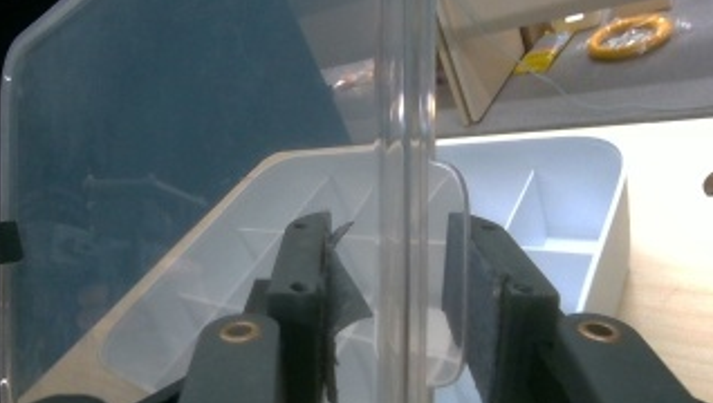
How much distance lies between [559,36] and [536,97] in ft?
1.65

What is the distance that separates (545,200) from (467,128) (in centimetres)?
157.2

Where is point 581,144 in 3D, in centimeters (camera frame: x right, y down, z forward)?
(13.7, -3.5, 30.2)

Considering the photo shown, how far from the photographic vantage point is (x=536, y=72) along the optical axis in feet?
6.56

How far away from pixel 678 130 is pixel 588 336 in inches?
15.60

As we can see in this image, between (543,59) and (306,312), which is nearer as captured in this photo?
(306,312)

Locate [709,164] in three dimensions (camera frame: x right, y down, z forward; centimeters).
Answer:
(25.0, -2.6, 35.0)

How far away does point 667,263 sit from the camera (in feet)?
0.99

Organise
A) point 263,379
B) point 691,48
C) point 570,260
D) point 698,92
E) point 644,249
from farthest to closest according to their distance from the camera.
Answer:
point 691,48 → point 698,92 → point 644,249 → point 570,260 → point 263,379

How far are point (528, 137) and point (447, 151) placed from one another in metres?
0.06

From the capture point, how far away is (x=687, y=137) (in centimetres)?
38.1

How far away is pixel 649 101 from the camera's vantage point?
1550 mm

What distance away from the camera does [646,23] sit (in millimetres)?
1908

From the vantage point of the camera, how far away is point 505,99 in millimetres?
1934

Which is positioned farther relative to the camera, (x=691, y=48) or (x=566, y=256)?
(x=691, y=48)

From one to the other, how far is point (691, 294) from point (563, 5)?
1340 mm

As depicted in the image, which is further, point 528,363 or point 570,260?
point 570,260

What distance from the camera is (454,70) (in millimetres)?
1765

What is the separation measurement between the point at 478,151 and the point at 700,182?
0.501 ft

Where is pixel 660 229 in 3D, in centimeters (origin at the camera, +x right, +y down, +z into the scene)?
(19.9, 1.9, 32.2)

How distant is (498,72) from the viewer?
6.506 ft

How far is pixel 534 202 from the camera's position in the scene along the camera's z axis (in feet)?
1.08

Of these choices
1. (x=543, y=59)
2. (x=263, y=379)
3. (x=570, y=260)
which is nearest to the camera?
(x=263, y=379)
